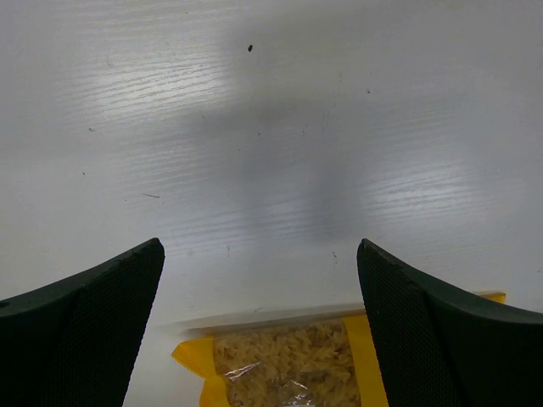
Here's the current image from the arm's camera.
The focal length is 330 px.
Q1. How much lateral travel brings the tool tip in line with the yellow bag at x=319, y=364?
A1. right 4.4 centimeters

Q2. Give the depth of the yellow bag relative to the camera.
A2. 26.2 centimeters

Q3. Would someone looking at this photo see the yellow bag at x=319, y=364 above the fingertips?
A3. no

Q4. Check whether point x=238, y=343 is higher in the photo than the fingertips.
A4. no

